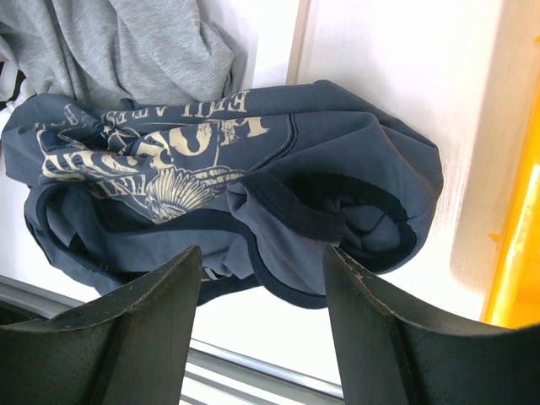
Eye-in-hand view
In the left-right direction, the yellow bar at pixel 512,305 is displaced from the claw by 13.7 centimetres to the right.
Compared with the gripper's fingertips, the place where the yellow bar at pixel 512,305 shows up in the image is lower.
